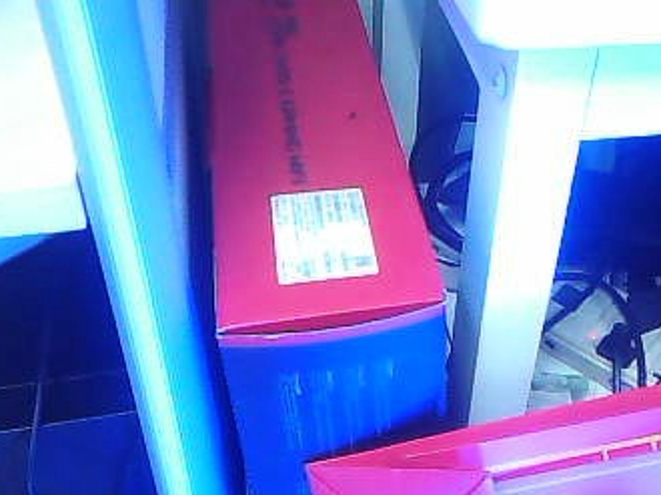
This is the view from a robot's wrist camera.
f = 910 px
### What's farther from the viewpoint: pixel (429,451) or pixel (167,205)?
pixel (429,451)

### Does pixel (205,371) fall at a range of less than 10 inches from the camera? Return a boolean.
false

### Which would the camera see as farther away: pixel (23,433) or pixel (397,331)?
pixel (23,433)

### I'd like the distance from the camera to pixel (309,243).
18 inches

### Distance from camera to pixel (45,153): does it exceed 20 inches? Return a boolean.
false

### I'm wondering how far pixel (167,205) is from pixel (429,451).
7 inches

